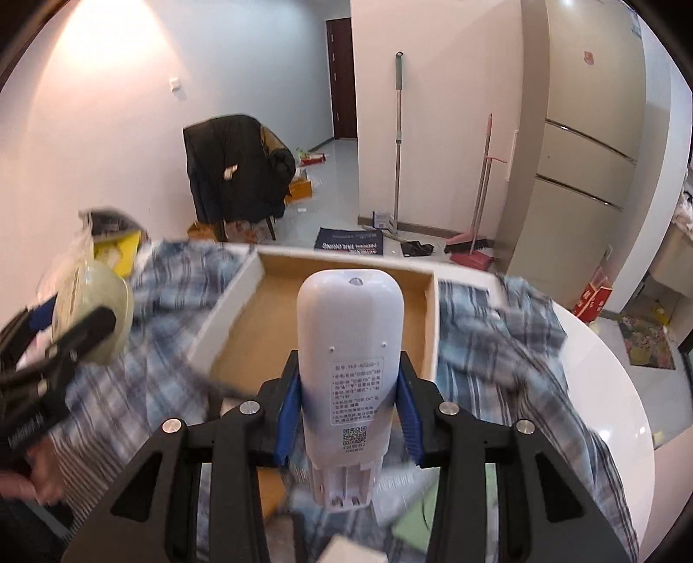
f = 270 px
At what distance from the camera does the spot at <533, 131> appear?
The spot at <533, 131> sits about 795 millimetres away.
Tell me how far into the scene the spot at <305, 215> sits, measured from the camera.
Its depth is about 2009 millimetres.
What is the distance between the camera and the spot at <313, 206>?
The camera is 2120 millimetres from the spot at <313, 206>.
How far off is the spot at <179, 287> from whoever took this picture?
The camera is 351 millimetres from the spot at <179, 287>.
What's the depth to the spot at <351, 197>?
Around 2208 millimetres.
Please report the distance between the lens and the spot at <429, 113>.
1183 millimetres, roughly.
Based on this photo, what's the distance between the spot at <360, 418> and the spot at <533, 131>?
1313 millimetres
